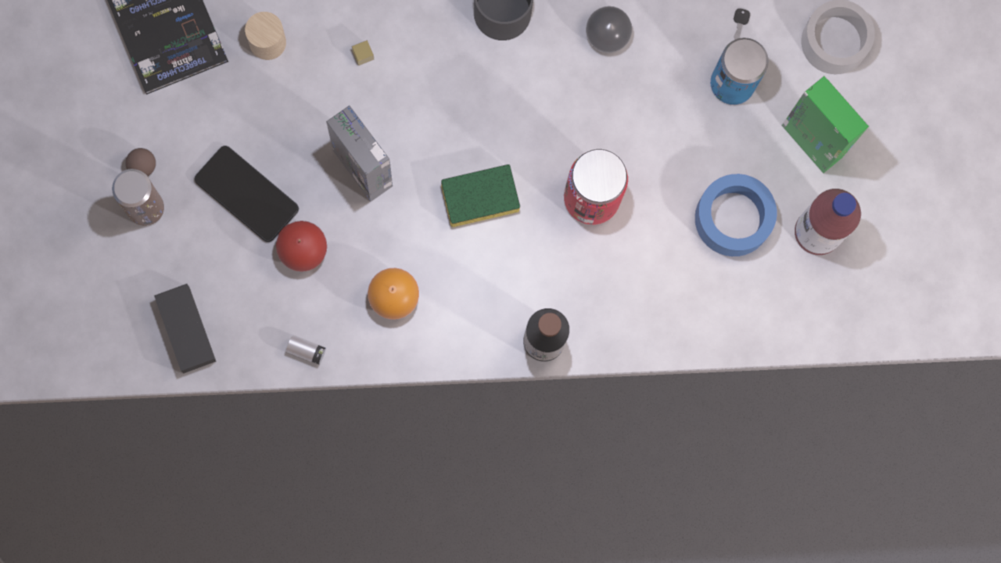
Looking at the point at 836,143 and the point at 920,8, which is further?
the point at 920,8

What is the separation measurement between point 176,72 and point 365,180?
350mm

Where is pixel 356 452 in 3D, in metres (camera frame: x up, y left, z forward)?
(-0.315, 0.265, 3.594)

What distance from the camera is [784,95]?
2819mm

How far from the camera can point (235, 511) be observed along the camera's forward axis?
3568mm

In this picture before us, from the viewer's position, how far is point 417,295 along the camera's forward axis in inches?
106.49

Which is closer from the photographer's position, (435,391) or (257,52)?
(257,52)

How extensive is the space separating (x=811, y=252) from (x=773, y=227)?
0.259ft

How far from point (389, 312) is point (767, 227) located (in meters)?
0.543

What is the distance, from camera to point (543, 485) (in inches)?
141.45

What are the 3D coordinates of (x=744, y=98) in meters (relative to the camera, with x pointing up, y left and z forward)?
(0.261, -0.348, 2.784)

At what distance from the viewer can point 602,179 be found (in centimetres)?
264.7

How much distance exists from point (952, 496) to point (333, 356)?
1416mm

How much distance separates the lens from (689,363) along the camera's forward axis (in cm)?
274.6

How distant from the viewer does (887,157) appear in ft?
9.209

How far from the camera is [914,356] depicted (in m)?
2.758
